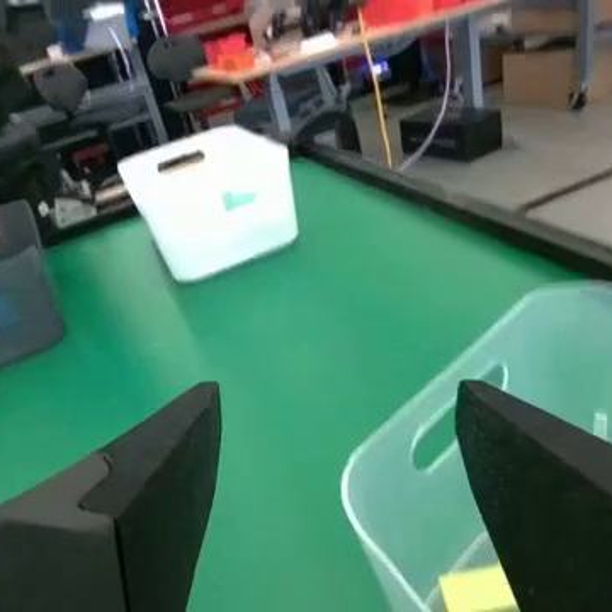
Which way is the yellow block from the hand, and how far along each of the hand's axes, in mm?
right: 54 millimeters, down: 98 millimeters, forward: 46 millimeters
